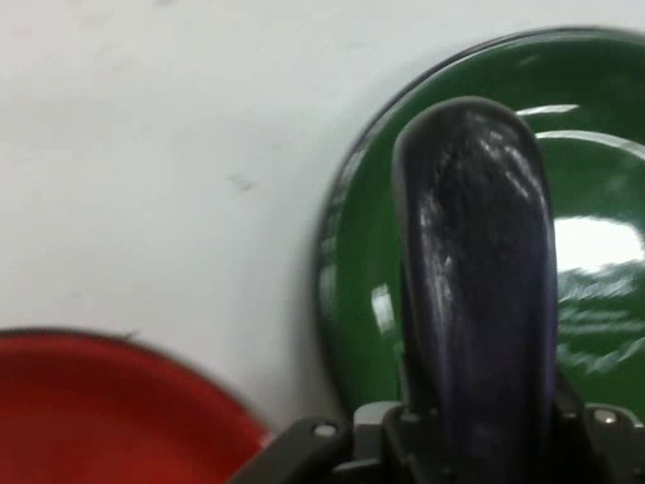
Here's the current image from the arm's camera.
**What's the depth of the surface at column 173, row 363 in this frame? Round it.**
29 cm.

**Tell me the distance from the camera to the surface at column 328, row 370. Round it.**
31 cm.

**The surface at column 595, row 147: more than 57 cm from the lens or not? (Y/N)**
N.

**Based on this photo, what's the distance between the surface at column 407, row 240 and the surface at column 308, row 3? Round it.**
24 cm.

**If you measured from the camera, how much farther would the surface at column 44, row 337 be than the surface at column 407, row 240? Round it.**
13 cm.

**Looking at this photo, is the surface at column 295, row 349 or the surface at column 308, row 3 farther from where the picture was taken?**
The surface at column 308, row 3.

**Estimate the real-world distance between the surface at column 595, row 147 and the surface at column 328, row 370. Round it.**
16 cm.

